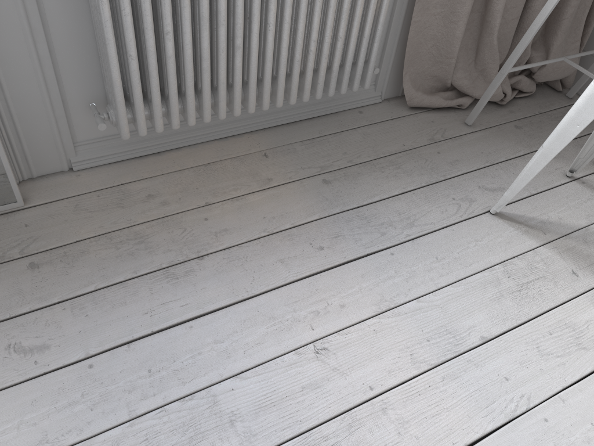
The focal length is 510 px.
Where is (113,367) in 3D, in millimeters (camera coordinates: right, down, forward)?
(-394, 313, 1104)

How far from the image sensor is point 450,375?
3.84 feet

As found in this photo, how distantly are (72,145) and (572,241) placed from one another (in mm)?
1488

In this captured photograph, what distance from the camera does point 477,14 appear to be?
5.79 feet

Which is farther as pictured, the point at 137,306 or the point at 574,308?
the point at 574,308

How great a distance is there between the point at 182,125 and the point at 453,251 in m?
0.91

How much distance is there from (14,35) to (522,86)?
1.78 metres

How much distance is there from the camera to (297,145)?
67.5 inches

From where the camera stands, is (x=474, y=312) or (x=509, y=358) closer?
(x=509, y=358)

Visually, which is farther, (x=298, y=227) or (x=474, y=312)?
(x=298, y=227)

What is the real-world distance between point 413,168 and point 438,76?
0.44m

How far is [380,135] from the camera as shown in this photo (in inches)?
71.1

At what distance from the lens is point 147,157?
1.60 metres

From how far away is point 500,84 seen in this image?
1.91 m

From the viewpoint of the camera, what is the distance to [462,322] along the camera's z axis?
4.20 ft

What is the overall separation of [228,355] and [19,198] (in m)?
0.73

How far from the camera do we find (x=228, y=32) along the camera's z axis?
1.40m

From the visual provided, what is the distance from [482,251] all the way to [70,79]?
122cm

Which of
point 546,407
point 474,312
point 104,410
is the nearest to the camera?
point 104,410

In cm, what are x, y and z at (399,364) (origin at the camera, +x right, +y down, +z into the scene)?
(24, 33, 118)

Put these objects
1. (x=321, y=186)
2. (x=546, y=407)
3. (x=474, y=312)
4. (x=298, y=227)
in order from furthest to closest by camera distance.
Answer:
(x=321, y=186)
(x=298, y=227)
(x=474, y=312)
(x=546, y=407)

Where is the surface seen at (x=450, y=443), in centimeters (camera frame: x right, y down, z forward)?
(32, 46, 106)

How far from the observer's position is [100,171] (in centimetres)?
153
